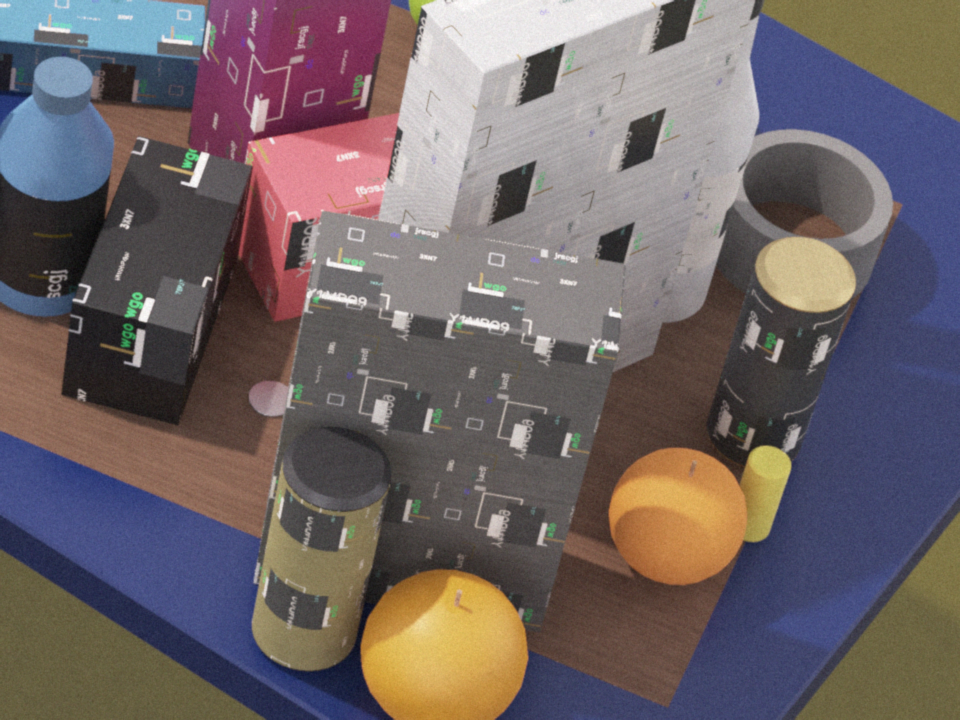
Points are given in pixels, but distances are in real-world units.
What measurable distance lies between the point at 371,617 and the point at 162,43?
16.74 inches

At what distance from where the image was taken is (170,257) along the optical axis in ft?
6.496

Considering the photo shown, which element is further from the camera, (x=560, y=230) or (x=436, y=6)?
(x=560, y=230)

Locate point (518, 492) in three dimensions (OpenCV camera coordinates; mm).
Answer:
(19, 65, 1867)

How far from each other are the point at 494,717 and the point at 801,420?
0.266m

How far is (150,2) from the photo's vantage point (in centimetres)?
215.9

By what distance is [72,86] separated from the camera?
1.945m

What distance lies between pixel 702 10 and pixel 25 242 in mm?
387

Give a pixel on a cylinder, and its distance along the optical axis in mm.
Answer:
(763, 489), 1977 mm

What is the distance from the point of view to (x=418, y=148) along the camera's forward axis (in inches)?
73.54

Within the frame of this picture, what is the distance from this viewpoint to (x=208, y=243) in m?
1.991

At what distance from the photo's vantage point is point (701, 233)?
2060 mm

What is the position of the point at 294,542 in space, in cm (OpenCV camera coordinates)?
(-9.0, 8.8, 183.3)

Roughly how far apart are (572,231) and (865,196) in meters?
0.268

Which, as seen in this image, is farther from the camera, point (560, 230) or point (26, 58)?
point (26, 58)

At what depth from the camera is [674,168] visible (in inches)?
77.33

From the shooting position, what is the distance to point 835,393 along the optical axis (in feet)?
6.870
